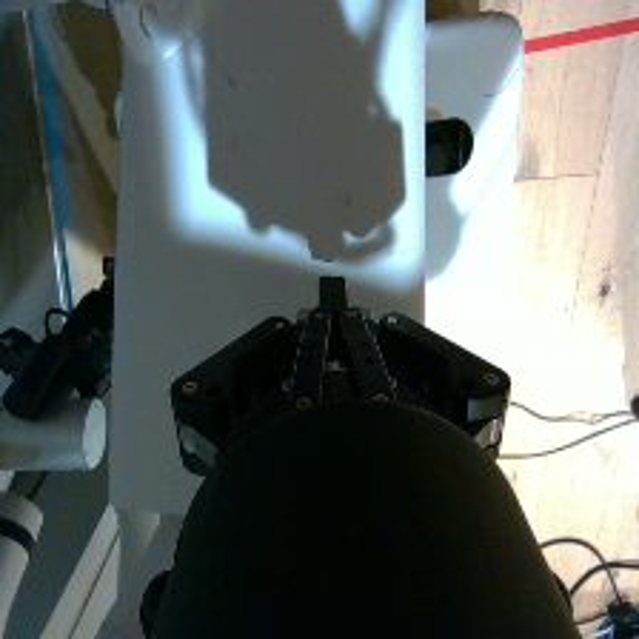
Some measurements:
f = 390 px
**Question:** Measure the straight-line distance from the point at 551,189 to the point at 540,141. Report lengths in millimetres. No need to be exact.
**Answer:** 67mm.

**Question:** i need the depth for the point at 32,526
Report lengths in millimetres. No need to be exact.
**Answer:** 332mm.

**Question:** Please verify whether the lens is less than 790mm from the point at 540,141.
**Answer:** Yep.

